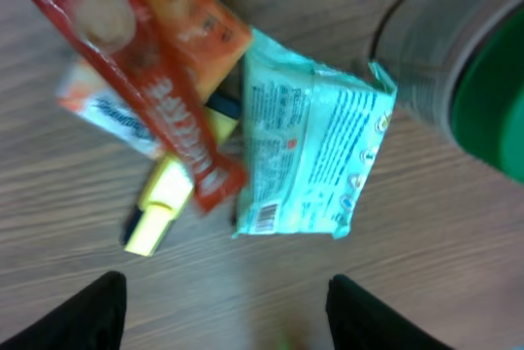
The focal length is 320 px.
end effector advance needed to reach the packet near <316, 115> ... 7.4 centimetres.
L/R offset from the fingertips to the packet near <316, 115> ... 4.1 centimetres right.
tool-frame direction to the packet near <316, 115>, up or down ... Up.
